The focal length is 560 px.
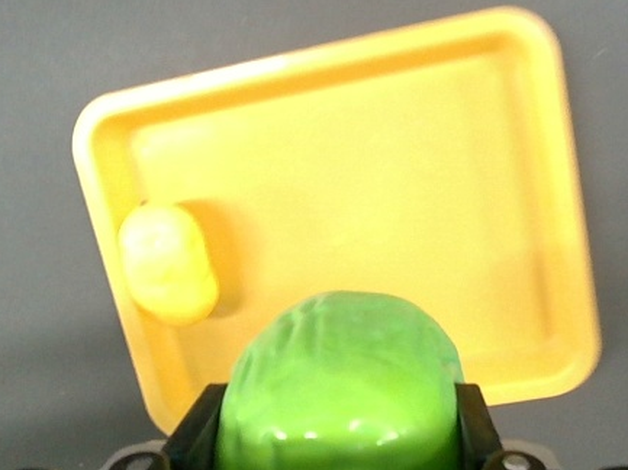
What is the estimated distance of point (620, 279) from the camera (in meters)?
0.383

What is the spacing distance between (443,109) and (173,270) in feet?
0.695

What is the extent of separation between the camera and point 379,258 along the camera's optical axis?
1.339 feet

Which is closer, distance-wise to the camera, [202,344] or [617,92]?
[617,92]

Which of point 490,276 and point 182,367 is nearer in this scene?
point 490,276

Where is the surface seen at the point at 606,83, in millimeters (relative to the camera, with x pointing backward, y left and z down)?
(-358, -198, -102)

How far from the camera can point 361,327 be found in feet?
0.480

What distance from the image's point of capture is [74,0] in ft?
1.338

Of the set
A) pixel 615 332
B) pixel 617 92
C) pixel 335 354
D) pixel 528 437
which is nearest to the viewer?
pixel 335 354

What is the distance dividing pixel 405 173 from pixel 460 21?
10.8cm

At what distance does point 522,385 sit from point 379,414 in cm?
29.2

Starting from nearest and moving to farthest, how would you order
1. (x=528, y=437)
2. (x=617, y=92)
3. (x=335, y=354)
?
(x=335, y=354), (x=617, y=92), (x=528, y=437)

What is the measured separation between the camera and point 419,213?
0.396 metres

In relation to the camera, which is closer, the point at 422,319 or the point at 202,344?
the point at 422,319

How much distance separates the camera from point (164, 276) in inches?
15.04

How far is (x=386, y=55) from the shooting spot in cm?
36.5

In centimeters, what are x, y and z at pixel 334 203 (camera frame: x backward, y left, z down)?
(-40.6, -1.5, -2.3)

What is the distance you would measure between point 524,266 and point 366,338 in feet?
0.933

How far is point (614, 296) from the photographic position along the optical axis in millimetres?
386

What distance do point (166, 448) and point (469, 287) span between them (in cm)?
30.8

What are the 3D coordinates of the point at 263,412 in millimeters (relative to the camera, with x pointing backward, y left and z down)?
(-132, 11, 41)

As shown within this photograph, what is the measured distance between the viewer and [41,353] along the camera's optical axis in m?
0.471

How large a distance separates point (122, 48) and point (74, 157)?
89 mm
